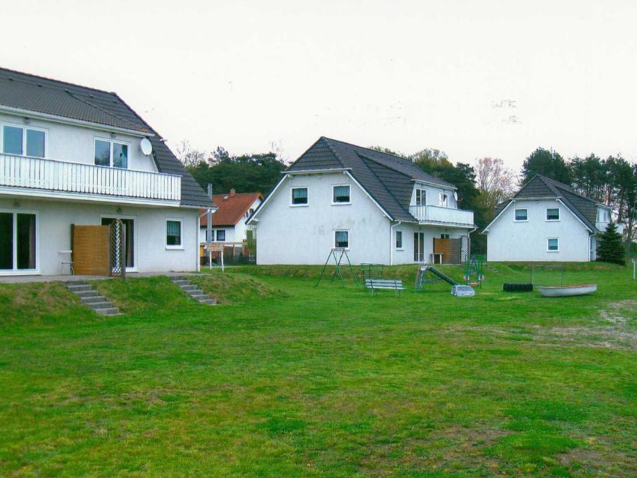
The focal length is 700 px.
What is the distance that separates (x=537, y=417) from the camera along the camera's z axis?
8.67 meters

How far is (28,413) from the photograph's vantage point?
874cm

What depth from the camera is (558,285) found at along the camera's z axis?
111ft

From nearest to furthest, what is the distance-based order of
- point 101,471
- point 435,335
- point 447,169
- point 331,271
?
point 101,471 → point 435,335 → point 331,271 → point 447,169

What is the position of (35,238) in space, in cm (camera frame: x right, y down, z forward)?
(-967, -1, 2372)

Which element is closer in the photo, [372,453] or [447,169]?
[372,453]

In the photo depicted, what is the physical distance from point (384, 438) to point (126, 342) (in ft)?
27.5

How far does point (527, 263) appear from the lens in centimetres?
5402

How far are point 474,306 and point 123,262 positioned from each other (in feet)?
37.7

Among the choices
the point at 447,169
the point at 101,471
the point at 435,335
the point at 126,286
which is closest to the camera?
the point at 101,471

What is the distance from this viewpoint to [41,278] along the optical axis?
72.6 ft

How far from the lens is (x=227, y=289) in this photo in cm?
2441

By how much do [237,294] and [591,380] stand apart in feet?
49.5

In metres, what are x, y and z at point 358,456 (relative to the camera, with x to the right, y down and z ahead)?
(0.42, 2.25, 7.23)

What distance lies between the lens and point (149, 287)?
22.1 metres

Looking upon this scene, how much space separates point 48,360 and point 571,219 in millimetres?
48700

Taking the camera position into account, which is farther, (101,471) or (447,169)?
(447,169)

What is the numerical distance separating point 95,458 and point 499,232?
5334 centimetres

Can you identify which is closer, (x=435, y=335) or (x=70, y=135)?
(x=435, y=335)

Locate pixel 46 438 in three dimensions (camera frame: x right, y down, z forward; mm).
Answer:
(-3042, 2223, 7746)

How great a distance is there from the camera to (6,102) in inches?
888

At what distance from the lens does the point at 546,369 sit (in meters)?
11.9

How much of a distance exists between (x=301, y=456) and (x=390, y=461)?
93 cm
